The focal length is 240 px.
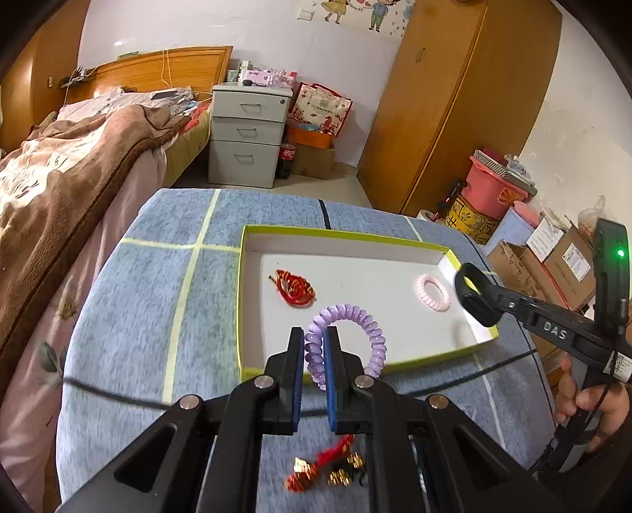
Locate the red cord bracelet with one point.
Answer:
(295, 288)

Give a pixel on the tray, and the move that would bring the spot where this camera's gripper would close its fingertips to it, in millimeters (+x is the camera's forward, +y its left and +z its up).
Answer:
(356,235), offset (140, -50, 76)

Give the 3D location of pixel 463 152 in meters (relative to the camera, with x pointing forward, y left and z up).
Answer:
(0.845, -0.687, 0.542)

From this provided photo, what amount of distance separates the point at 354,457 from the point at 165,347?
6.46 inches

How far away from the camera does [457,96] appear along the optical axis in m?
0.660

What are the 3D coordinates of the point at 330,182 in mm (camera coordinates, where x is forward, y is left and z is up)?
(1586, -125, 611)

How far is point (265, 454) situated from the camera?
129 millimetres

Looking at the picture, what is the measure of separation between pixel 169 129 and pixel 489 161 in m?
1.359

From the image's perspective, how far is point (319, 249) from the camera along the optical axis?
272 millimetres

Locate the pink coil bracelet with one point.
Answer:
(434,293)

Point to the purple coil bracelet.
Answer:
(343, 315)

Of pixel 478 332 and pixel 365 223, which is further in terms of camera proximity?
pixel 365 223

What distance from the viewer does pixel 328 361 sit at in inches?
3.57

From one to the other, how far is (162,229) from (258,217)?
123 mm

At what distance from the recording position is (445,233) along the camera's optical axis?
403 mm

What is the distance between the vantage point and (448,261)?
309mm

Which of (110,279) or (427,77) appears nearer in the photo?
(110,279)

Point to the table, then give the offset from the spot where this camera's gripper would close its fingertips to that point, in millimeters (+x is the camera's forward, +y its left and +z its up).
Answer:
(130,299), offset (45, 166, 9)

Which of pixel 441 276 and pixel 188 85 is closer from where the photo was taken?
pixel 441 276

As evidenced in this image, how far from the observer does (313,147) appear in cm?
138.9

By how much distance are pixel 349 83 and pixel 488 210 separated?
1190 mm

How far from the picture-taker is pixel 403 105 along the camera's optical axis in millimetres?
1049
